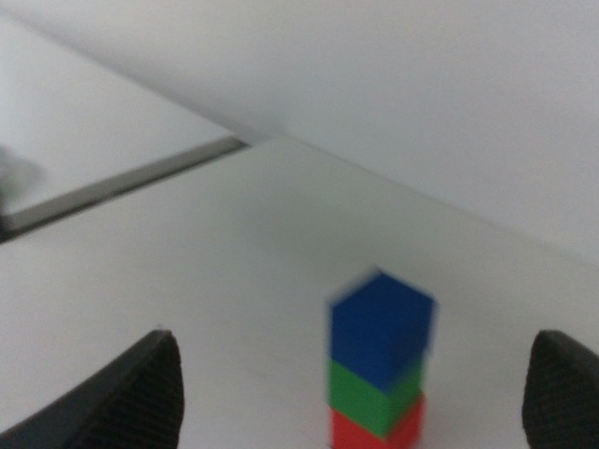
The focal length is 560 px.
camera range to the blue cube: 0.327 m
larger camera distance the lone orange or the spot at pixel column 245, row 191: no lone orange in view
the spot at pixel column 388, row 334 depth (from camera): 0.324 m
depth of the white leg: no white leg in view
